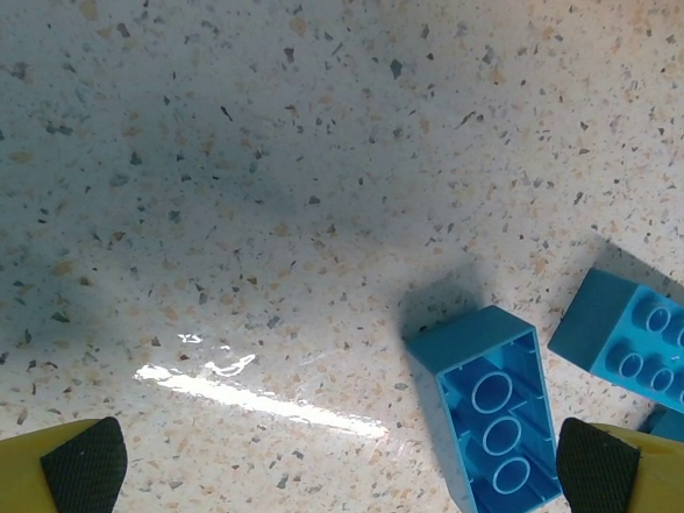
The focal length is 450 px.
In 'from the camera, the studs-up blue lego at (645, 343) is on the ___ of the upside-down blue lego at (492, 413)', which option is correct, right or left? Right.
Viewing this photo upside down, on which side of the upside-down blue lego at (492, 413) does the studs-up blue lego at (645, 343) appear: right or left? Left.
